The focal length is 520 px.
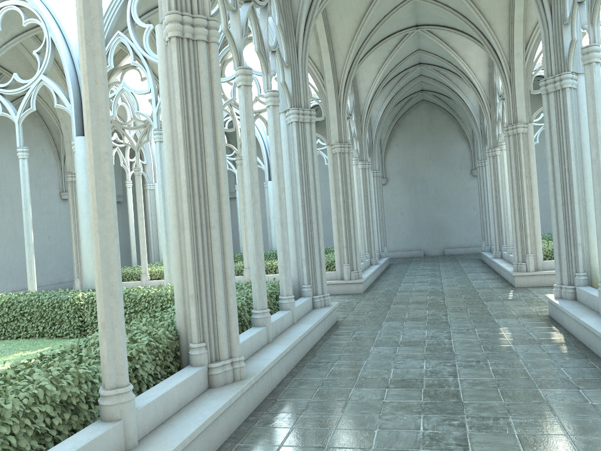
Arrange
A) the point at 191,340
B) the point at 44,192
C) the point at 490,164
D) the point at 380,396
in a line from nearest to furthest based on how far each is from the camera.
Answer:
the point at 191,340
the point at 380,396
the point at 490,164
the point at 44,192

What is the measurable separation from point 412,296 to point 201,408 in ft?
29.3

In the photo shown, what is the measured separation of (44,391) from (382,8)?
41.0 feet

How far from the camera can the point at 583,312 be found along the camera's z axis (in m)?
7.46

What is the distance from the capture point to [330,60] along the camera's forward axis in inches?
540

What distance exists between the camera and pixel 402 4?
13.9 m

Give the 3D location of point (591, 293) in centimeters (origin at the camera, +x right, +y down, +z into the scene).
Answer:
(431, 100, 769)

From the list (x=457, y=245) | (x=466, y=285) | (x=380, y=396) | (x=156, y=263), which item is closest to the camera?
(x=380, y=396)

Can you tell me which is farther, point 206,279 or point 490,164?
point 490,164

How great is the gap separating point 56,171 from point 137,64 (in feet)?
42.4

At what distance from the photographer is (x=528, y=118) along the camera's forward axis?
42.8 feet

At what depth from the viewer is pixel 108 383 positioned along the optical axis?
3720 mm

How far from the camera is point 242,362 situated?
210 inches

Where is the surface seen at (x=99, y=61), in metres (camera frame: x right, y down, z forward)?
(-1.46, -1.19, 3.78)

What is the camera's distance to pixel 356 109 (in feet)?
60.2

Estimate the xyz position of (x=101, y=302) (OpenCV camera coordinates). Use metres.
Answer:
(-1.42, 0.55, 3.73)

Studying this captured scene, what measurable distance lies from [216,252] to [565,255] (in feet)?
20.6

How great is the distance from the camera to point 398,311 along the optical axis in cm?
1072

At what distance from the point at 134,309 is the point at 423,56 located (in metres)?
14.2

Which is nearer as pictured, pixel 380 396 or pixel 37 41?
pixel 380 396

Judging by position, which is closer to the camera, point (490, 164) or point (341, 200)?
point (341, 200)

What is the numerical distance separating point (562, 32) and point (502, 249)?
33.1 ft

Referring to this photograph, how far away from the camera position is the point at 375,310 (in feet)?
36.3
